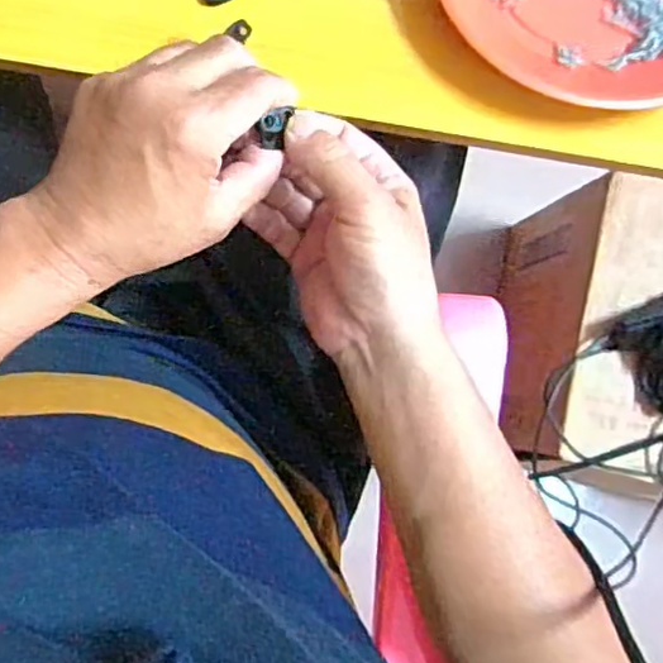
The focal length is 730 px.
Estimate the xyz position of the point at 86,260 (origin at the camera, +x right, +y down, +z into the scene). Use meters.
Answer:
(-0.112, -0.032, 0.310)

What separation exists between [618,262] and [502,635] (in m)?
0.457

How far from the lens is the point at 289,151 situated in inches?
14.04

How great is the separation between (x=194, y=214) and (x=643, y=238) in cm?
54.3

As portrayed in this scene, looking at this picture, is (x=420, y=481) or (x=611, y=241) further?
(x=611, y=241)

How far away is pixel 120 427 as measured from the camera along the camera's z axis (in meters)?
0.335

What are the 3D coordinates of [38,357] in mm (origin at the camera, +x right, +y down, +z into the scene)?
(-186, 16, 427)

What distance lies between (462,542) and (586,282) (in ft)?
1.437

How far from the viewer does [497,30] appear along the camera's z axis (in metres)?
0.442

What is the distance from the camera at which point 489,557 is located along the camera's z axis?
36.6 cm

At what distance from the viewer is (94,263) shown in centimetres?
31.3

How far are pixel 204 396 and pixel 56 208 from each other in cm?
18.9

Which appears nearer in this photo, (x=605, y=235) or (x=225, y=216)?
(x=225, y=216)

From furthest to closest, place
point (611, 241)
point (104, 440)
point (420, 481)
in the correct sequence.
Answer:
point (611, 241)
point (420, 481)
point (104, 440)

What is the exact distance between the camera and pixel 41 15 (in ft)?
1.346

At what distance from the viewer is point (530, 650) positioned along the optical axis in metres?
0.366

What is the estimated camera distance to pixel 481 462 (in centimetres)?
36.9

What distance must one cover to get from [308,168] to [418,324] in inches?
3.56

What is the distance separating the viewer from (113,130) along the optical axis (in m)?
0.296

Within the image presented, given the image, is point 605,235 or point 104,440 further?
point 605,235

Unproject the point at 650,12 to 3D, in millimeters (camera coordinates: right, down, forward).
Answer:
(169, -180, 450)

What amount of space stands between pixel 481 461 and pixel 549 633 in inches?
3.17

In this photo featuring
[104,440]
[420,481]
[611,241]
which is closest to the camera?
[104,440]
